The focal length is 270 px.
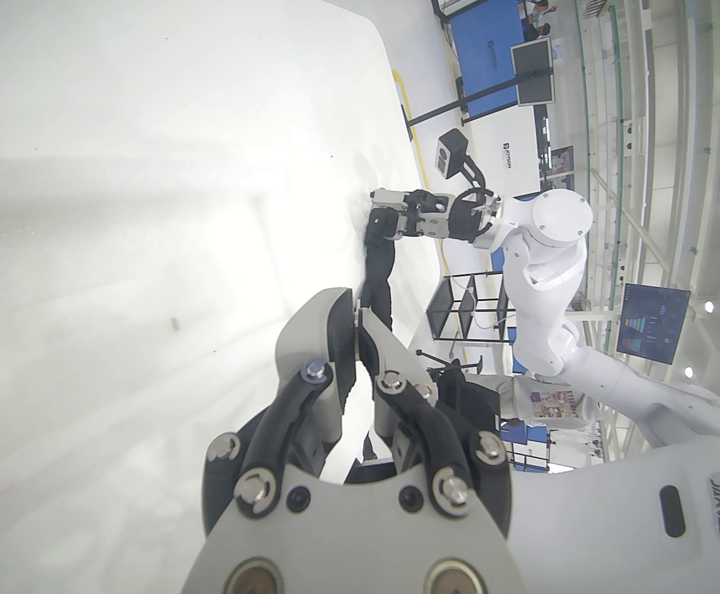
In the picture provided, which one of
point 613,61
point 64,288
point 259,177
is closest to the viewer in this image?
point 64,288

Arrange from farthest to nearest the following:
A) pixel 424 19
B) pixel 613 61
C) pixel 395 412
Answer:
pixel 613 61, pixel 424 19, pixel 395 412

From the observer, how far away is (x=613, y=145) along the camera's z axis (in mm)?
3871

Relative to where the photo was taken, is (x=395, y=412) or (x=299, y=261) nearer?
(x=395, y=412)

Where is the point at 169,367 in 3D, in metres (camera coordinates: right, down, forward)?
(-0.138, 0.044, 0.195)

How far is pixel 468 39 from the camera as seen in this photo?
328.8 cm

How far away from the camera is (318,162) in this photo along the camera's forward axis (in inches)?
14.09

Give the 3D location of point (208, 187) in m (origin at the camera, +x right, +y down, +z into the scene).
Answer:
(-0.128, -0.105, 0.229)

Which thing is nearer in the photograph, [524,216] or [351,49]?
[524,216]

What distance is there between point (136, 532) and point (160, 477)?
0.040 meters

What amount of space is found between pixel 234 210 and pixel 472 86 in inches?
186.35

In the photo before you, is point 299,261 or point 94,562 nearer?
point 94,562

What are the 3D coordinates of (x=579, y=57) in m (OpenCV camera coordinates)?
(3.395, -3.785, 3.604)

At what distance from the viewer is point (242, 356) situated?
25.1 cm

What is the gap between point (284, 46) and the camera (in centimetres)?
31.1

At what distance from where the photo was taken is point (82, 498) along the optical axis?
0.515 feet

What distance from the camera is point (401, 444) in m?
0.085

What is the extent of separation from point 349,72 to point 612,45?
5.847m

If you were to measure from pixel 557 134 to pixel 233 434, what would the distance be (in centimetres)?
601.7

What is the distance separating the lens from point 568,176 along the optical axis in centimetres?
436.1

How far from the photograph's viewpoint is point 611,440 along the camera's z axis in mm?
3959

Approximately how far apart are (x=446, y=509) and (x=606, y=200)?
6177 mm

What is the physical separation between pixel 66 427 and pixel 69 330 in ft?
0.190
